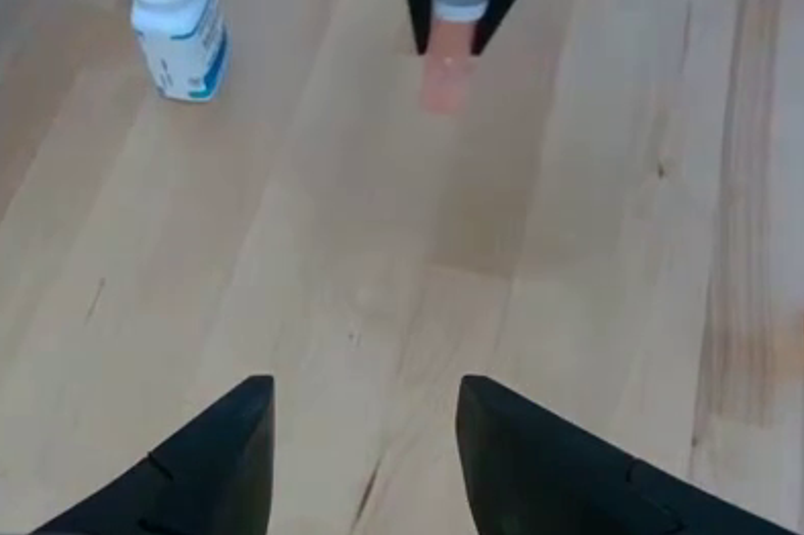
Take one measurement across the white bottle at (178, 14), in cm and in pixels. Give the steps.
True size ≈ 4.8 cm
Opposite edges: (134, 24), (220, 6)
Apparent size = sqrt((220 - 134)^2 + (24 - 6)^2) = 88 px
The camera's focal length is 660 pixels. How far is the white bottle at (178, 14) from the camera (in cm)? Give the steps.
Depth = focal length * true size / apparent size = 660 * 4.8 / 88 = 36.0 cm
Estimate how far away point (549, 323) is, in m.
0.331
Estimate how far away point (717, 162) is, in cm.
35.8
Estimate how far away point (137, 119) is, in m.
0.397
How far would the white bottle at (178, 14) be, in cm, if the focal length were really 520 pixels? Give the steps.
Depth = focal length * true size / apparent size = 520 * 4.8 / 88 = 28.4 cm
